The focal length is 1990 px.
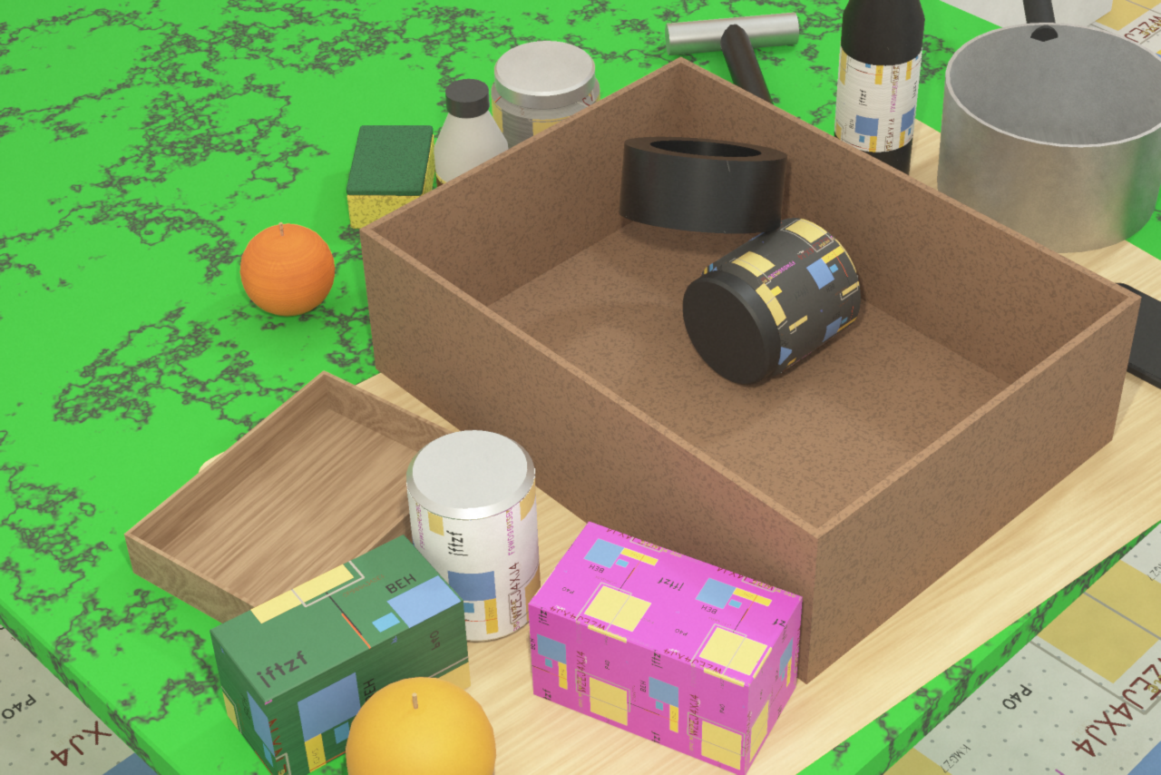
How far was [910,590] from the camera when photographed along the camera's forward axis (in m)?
1.199

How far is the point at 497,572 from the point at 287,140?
57.7 cm

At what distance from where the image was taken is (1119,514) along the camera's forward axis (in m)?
1.260

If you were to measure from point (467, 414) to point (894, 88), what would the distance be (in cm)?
41.5

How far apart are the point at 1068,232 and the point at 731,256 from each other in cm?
28.4

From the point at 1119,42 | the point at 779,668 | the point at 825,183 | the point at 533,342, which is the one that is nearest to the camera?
the point at 779,668

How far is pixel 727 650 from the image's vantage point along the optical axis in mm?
1078

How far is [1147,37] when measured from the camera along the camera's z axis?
299.3cm

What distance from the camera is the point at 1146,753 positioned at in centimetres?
197.6

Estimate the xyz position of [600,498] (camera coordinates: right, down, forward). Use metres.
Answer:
(0.013, 0.069, 1.236)

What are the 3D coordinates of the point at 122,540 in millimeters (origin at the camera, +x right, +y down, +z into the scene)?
(-290, 97, 1263)

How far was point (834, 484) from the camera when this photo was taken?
1282mm

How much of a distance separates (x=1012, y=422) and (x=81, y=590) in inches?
22.73

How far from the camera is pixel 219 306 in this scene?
144.2cm

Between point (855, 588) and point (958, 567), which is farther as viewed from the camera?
point (958, 567)

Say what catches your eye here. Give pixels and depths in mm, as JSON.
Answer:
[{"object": "can", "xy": [478, 525], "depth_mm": 1123}]

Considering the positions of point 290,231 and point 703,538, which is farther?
point 290,231

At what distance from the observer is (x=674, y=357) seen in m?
1.382
